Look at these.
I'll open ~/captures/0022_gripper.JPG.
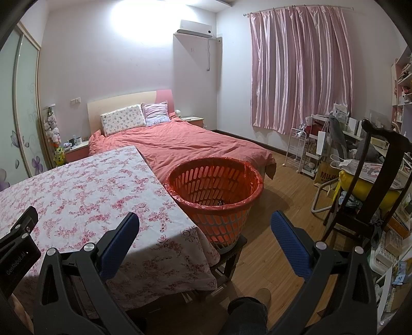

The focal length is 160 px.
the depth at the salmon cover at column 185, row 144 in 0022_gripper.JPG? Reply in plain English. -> Roughly 4.8 feet.
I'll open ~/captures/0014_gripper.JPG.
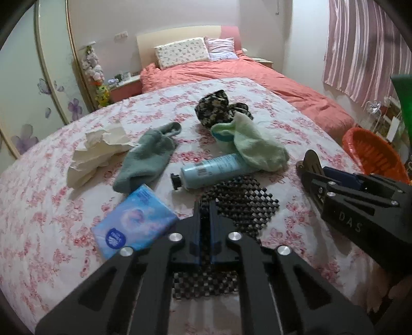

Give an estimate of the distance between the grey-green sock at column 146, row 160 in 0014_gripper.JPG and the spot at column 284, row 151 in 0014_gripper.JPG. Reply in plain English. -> Somewhere around 0.5 feet.
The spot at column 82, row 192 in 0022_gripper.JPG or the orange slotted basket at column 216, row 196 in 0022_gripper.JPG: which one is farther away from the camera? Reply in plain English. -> That would be the orange slotted basket at column 216, row 196 in 0022_gripper.JPG.
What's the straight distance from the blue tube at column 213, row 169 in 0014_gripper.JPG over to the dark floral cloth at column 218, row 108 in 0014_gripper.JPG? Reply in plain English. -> Straight line: 0.3 feet.
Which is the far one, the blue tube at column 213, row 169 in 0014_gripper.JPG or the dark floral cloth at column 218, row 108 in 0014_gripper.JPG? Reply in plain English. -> The dark floral cloth is further away.
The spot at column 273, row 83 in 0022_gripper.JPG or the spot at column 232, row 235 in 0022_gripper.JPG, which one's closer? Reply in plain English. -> That would be the spot at column 232, row 235 in 0022_gripper.JPG.
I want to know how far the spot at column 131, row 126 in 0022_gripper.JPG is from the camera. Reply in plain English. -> About 6.9 feet.
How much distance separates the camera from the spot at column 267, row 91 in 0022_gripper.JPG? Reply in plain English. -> Its depth is about 7.5 feet.
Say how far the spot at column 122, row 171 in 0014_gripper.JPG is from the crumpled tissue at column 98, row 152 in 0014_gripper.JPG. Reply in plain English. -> Roughly 0.2 feet.
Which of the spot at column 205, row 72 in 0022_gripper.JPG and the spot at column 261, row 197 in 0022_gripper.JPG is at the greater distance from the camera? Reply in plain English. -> The spot at column 205, row 72 in 0022_gripper.JPG.
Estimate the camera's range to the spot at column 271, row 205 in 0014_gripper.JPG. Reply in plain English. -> Estimated at 0.5 feet.
